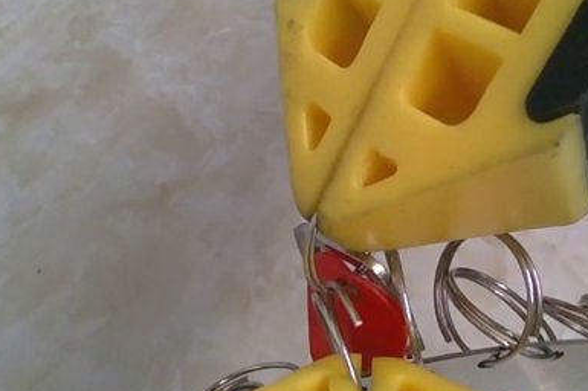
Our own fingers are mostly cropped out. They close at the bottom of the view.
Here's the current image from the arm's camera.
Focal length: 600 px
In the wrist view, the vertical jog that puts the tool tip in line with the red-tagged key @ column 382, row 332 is 0.1 centimeters up.
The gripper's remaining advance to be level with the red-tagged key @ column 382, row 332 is 1.2 centimeters.
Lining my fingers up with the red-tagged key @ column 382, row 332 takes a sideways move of 0.2 centimeters right.
